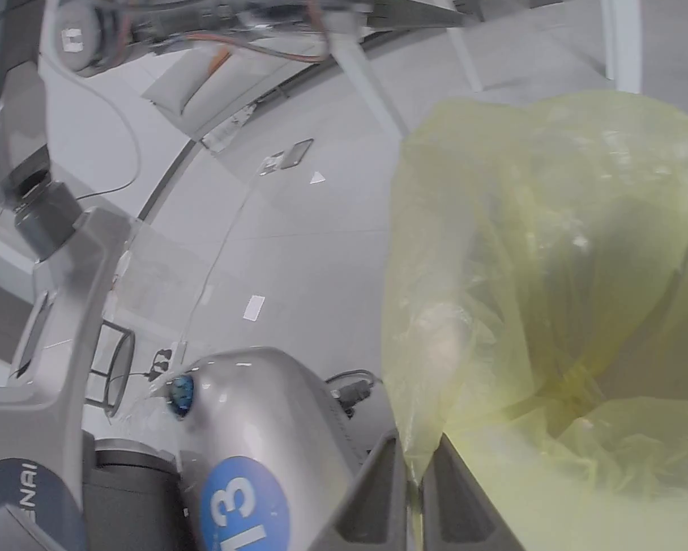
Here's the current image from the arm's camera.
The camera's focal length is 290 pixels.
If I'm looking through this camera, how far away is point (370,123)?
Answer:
89.1 cm
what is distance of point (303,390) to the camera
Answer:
24.4 cm
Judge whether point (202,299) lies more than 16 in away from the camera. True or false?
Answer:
true
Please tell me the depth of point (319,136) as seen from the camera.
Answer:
107.4 cm
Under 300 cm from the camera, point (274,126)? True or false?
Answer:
true
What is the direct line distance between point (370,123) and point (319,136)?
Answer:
25.6 cm
